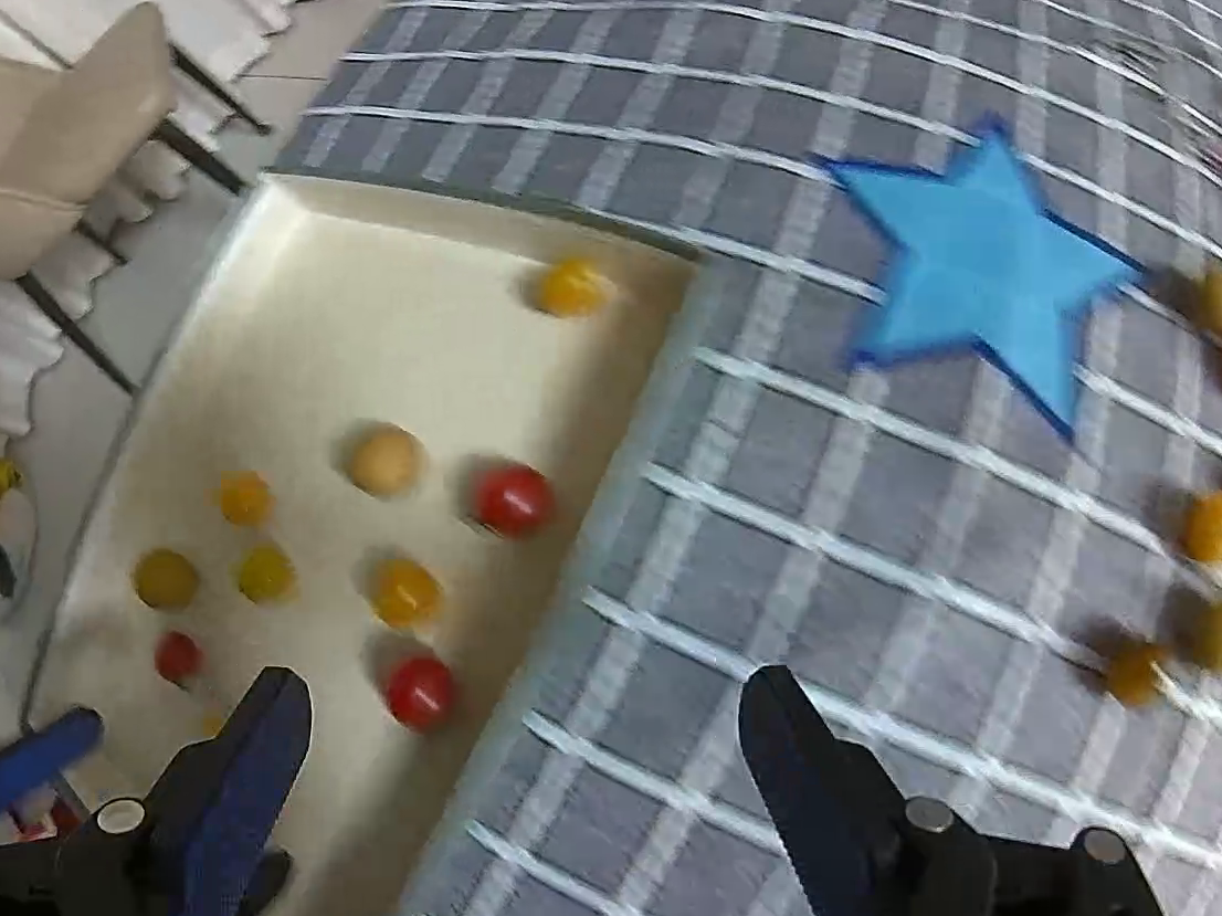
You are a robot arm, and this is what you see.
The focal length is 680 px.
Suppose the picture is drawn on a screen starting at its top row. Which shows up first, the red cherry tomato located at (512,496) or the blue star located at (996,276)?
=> The blue star.
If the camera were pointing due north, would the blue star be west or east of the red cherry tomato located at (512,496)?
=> East.
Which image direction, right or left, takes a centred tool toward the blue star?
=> Right.
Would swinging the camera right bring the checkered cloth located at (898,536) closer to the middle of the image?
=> Yes.
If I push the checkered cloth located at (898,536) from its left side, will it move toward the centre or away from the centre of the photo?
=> Away from the centre.
